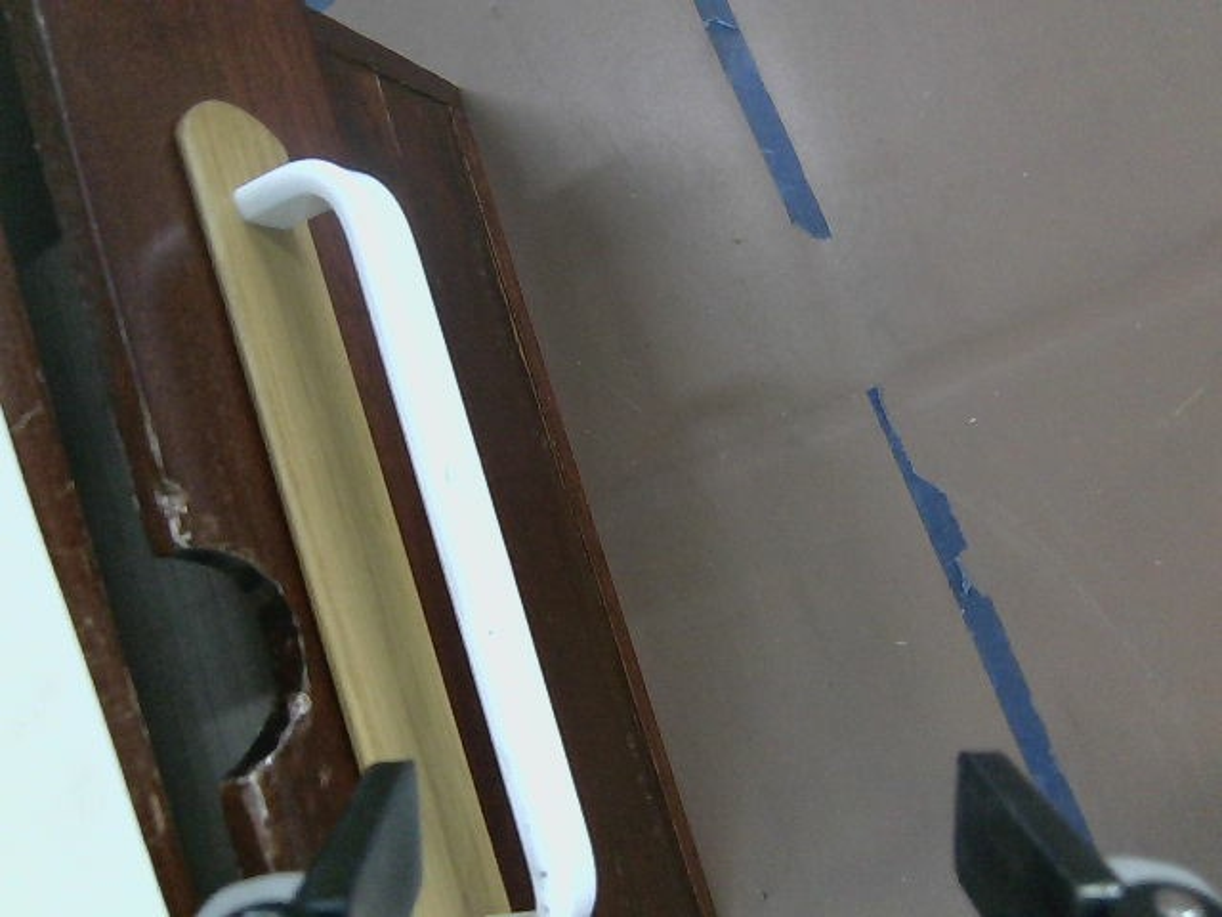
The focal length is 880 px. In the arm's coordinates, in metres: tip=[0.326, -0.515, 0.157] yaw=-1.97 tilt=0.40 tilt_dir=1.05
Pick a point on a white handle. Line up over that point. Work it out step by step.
White handle: at (302, 190)
Where the gripper would land: (828, 606)
Offset right in the image ≈ -0.073 m
Offset up in the image ≈ 0.112 m
Image right, in the arm's axes = (cos(yaw), sin(yaw)) = (cos(-1.97), sin(-1.97)) = (-0.389, -0.921)
Image up, in the arm's axes = (-sin(yaw), cos(yaw)) = (0.921, -0.389)
Move = offset right * image right + offset up * image up = -0.073 * (-0.389, -0.921) + 0.112 * (0.921, -0.389) = (0.132, 0.024) m
Target = tip + move = (0.326, -0.515) + (0.132, 0.024) = (0.458, -0.491) m
Distance to move = sqrt(0.132^2 + 0.024^2) = 0.134 m
Lined up already (within 0.02 m)? 0.134 >= 0.02, so no
